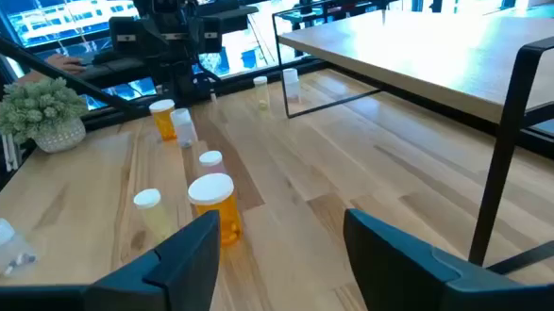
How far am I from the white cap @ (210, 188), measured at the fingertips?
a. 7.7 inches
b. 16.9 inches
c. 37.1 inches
a
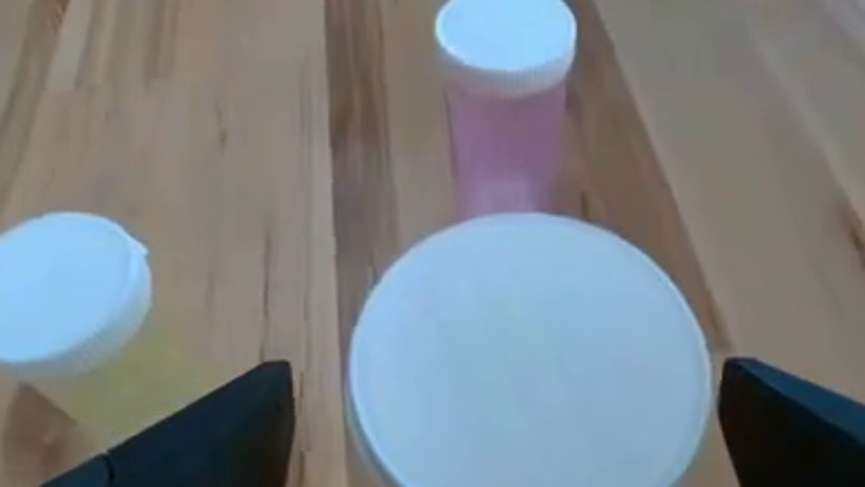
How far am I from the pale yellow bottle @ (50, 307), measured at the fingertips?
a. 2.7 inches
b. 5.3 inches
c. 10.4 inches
a
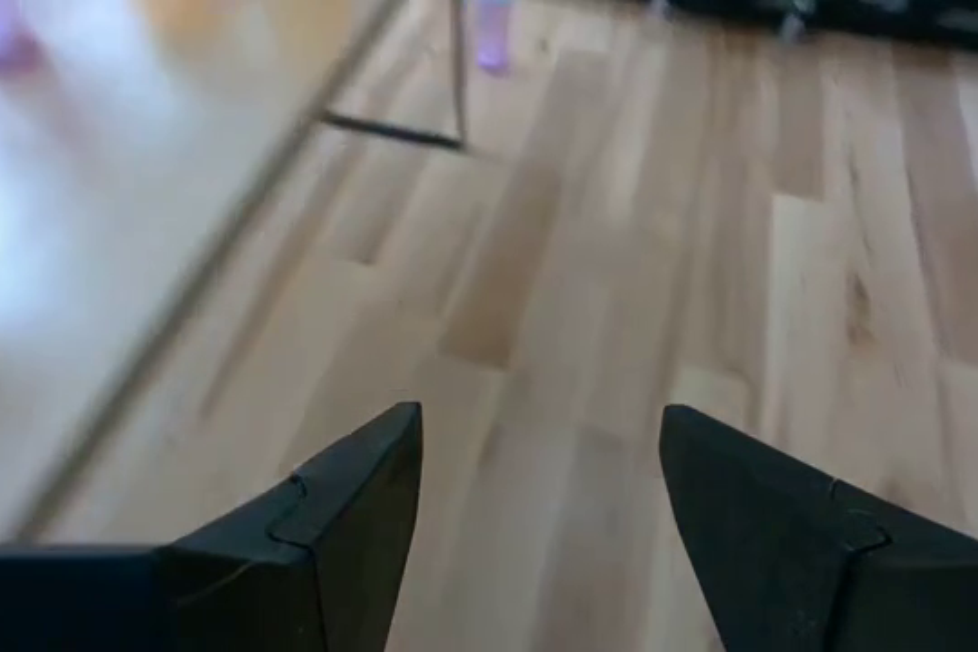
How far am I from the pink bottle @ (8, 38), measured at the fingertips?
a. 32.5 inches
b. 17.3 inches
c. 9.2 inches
c
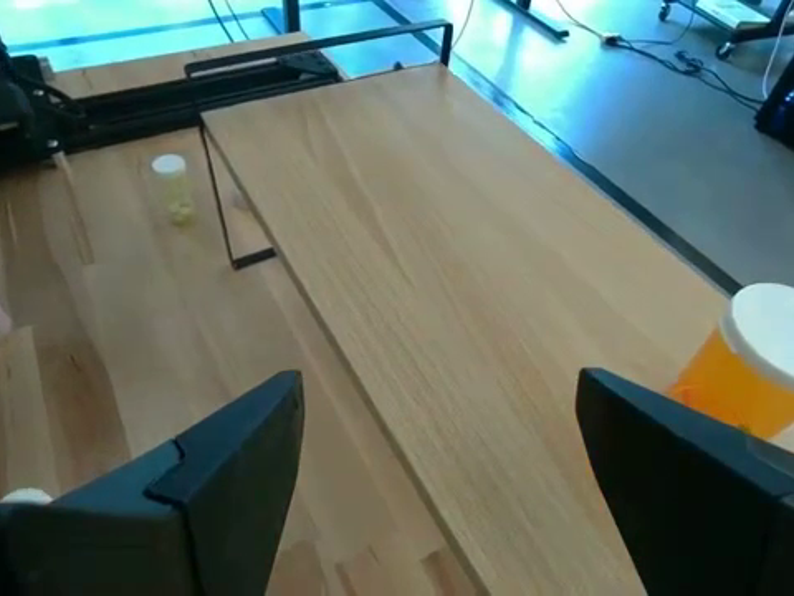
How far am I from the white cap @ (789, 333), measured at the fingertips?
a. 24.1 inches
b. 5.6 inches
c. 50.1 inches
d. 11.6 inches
b
